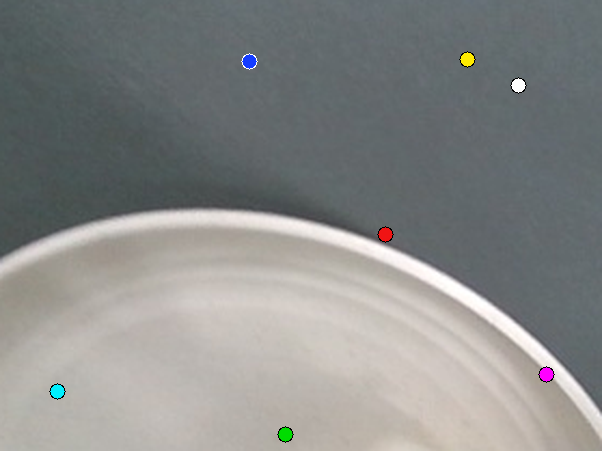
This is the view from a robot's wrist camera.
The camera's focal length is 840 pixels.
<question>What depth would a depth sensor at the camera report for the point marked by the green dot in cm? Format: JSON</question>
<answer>{"estimate_cm": 20.4}</answer>
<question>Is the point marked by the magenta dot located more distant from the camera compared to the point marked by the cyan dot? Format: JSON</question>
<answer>{"estimate": false}</answer>
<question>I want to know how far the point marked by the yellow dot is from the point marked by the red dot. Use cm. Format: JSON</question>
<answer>{"estimate_cm": 4.3}</answer>
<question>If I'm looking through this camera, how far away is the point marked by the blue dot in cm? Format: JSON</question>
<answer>{"estimate_cm": 19.2}</answer>
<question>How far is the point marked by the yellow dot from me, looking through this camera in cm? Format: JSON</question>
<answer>{"estimate_cm": 18.4}</answer>
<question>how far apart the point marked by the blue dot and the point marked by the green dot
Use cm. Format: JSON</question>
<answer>{"estimate_cm": 8.9}</answer>
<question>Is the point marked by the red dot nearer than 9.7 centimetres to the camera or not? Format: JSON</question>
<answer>{"estimate": false}</answer>
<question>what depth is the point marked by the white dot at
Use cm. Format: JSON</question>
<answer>{"estimate_cm": 18.3}</answer>
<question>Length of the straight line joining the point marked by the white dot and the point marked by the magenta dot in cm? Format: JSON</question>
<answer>{"estimate_cm": 6.3}</answer>
